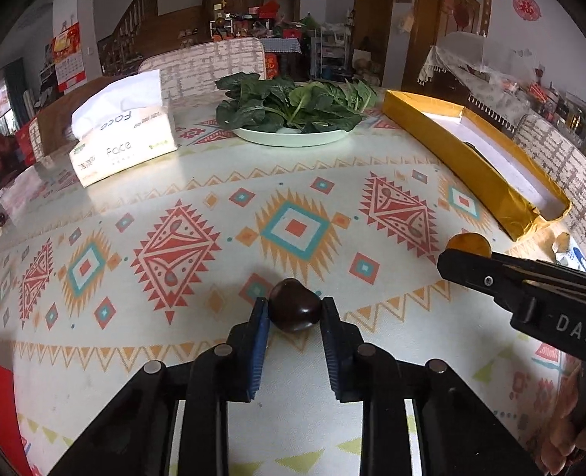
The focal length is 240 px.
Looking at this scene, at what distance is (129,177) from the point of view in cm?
22.5

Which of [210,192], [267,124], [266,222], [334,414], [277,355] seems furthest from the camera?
[267,124]

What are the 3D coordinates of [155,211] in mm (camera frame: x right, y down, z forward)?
(-123, -24, 186)

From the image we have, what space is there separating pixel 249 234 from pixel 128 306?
103mm

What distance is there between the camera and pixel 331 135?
0.795ft

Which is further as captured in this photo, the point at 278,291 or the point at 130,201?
the point at 130,201

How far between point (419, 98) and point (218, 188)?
39.5 centimetres

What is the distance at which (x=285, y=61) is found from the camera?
2.570 meters

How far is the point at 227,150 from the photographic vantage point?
24.9 centimetres

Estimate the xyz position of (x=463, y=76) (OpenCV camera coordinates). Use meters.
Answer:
(1.028, -0.988, 0.898)

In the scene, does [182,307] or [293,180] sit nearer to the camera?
[182,307]

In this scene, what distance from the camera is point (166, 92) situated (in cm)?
55.8

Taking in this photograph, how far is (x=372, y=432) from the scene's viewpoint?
0.139 ft

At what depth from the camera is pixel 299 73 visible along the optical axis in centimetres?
314.1

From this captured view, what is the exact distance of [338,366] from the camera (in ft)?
0.237

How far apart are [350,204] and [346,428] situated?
0.531 ft

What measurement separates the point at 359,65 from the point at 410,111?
342.7 cm

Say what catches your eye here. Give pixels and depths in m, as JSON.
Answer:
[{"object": "tissue box", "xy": [122, 133], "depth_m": 0.199}, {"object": "orange", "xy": [469, 240], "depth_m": 0.117}, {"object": "dark purple fruit", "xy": [295, 305], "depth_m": 0.111}, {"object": "patterned tablecloth", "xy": [180, 214], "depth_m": 0.183}]
